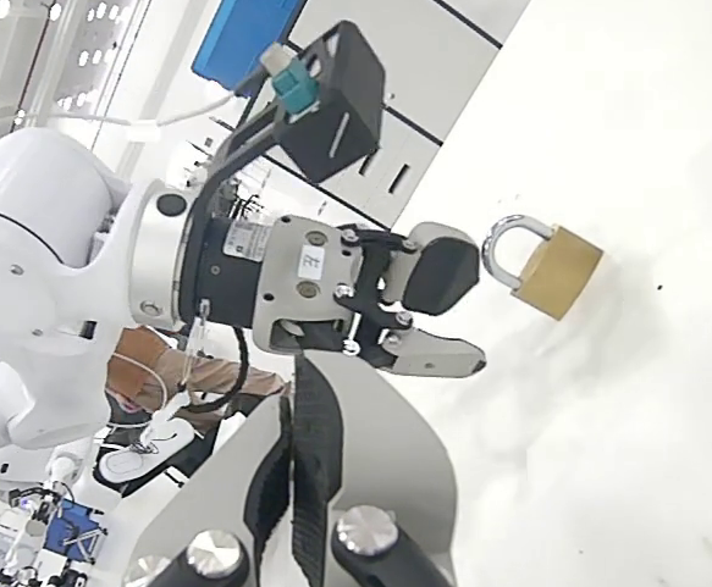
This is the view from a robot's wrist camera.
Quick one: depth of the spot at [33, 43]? approx. 565.1 centimeters
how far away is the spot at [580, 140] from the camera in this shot approx. 42.5 centimeters
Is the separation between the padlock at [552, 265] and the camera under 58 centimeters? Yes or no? yes
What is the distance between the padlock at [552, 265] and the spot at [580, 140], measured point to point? approx. 12.3 centimeters
